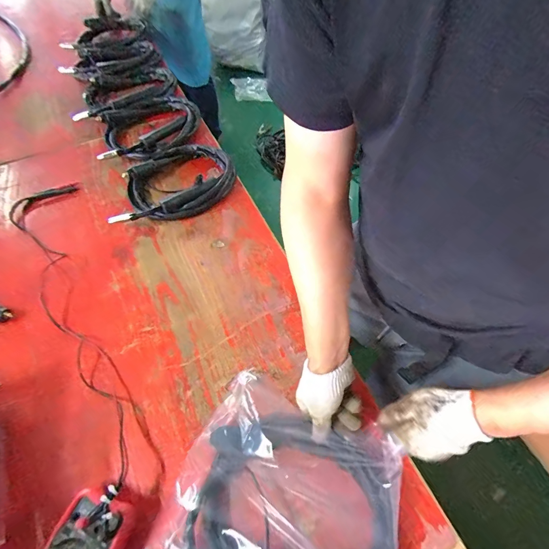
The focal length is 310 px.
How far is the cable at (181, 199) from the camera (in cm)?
80.6
